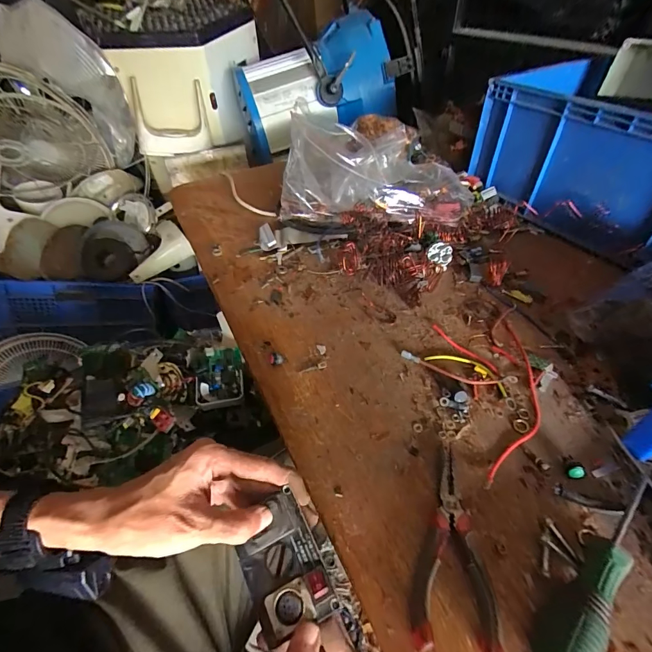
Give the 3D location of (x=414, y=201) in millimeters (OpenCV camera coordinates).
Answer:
(135, -190, 556)

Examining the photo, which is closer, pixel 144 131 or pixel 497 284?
pixel 497 284

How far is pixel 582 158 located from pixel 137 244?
3.817 feet

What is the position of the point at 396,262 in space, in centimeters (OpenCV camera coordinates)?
(10.1, -9.0, 51.9)

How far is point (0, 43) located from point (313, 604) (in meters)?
1.686

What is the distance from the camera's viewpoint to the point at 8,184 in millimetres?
1201

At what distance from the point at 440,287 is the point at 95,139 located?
112.3 centimetres

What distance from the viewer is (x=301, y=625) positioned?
0.798 feet

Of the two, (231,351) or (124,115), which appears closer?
(231,351)

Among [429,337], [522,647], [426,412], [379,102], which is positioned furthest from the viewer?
[379,102]

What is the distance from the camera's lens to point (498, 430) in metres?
0.369

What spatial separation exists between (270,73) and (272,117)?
10.9cm

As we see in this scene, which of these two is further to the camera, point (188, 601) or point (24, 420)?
point (24, 420)

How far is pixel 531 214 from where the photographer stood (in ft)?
1.971

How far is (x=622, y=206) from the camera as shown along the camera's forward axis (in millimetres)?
505

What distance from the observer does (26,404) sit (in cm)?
63.5

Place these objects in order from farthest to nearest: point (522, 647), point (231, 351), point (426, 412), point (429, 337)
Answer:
point (231, 351), point (429, 337), point (426, 412), point (522, 647)

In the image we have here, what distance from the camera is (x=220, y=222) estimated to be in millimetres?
688

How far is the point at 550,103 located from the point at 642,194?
18.9 centimetres

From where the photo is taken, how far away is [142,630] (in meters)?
0.381

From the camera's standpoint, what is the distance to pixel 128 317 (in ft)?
3.809

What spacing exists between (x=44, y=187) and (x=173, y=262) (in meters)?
0.534

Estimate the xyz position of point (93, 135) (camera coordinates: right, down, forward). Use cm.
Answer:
(-68.2, -56.0, 107.1)
